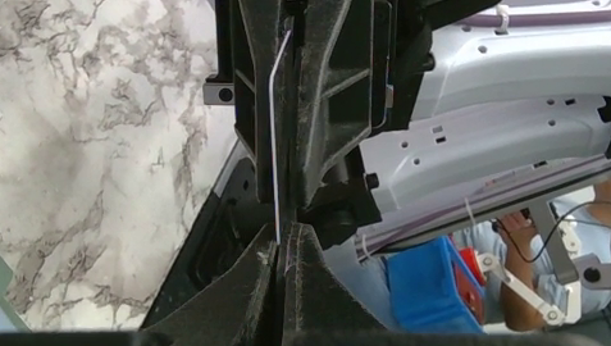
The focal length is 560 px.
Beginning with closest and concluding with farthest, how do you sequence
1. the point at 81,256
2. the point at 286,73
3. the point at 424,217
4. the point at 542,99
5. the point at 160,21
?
the point at 286,73, the point at 81,256, the point at 542,99, the point at 160,21, the point at 424,217

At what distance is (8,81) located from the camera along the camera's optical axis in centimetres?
34.8

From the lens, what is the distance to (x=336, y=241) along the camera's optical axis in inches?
19.51

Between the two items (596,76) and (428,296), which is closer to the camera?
(596,76)

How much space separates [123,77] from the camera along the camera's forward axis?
464mm

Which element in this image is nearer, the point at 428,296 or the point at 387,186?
the point at 387,186

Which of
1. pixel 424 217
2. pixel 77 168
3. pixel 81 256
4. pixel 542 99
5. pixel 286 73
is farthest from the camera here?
pixel 424 217

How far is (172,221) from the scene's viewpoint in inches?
17.98

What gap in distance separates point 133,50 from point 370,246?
1.665 feet

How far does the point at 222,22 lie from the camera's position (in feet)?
0.73

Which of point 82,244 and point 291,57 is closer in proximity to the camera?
point 291,57

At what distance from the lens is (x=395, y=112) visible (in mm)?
353

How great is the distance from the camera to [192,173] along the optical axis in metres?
0.51

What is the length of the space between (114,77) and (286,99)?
1.082 feet

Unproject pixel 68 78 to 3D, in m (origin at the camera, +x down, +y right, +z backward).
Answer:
(-0.068, -0.172, -0.401)

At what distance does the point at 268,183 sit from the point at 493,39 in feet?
0.80

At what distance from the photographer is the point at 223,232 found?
1.672 feet

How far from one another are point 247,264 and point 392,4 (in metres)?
0.15

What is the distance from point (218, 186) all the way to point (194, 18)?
0.710 feet

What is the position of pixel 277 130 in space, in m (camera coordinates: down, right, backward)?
(-0.012, -0.008, -0.157)

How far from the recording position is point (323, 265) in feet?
0.36

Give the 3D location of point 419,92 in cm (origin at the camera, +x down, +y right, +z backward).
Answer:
(-5.1, 7.2, -34.9)

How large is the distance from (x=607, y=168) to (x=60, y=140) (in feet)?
2.10
